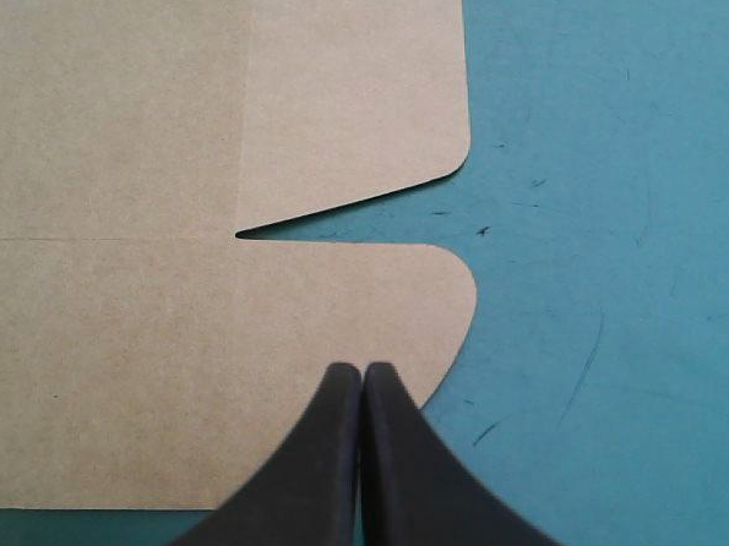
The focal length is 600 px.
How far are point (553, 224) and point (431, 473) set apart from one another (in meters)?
0.187

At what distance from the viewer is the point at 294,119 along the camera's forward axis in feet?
0.866

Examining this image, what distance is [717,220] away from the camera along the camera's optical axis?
0.826 ft

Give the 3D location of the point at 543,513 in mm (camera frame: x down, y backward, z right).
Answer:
(81, -212, 60)

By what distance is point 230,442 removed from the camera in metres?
0.215

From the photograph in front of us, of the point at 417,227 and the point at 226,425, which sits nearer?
the point at 226,425

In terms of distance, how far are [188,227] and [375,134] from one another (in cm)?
8.9

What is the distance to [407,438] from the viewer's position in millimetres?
91

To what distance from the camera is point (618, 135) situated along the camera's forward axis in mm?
265

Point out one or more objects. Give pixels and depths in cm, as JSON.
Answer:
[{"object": "box", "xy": [146, 227], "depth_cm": 24.4}]

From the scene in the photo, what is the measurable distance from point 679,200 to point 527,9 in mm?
115

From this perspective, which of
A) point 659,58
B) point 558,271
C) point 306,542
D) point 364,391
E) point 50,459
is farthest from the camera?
point 659,58

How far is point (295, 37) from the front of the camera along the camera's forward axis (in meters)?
0.280

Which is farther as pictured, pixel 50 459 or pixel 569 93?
pixel 569 93

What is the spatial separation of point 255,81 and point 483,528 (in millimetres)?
240

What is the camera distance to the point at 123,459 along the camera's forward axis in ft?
0.698

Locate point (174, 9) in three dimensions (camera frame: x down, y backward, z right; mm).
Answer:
(-126, -284, -90)

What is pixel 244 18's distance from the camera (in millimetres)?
283
